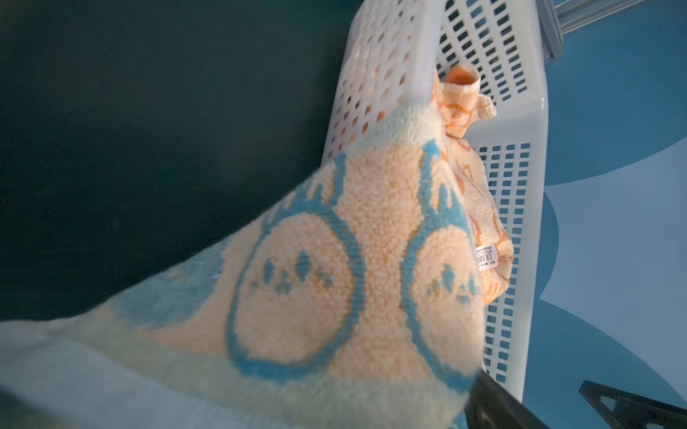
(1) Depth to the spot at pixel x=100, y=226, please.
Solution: 10.3 cm.
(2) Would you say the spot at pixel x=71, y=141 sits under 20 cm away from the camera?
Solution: Yes.
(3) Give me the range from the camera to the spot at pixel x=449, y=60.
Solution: 22.4 cm.
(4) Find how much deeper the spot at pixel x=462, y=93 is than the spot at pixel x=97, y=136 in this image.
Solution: 9.5 cm.
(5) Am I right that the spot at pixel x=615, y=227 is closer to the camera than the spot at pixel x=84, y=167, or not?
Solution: No.
